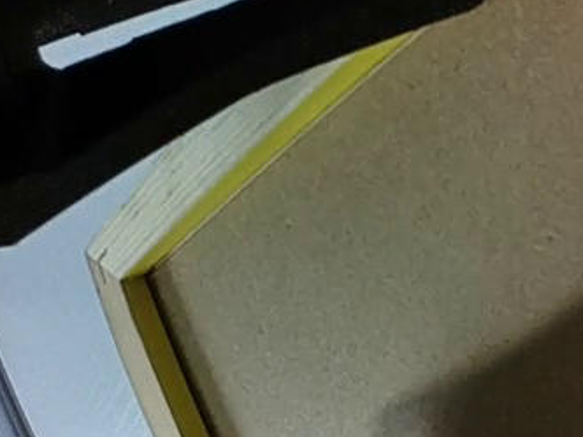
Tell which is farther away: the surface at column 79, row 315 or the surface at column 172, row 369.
the surface at column 79, row 315
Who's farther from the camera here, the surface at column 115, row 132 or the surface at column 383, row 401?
the surface at column 383, row 401
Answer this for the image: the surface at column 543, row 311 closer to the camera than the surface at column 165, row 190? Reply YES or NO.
YES
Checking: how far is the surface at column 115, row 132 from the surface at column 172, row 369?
about 92 mm
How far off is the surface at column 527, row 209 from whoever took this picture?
about 86 mm
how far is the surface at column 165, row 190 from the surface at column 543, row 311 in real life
about 84 mm
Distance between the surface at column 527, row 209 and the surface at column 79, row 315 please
about 175 mm
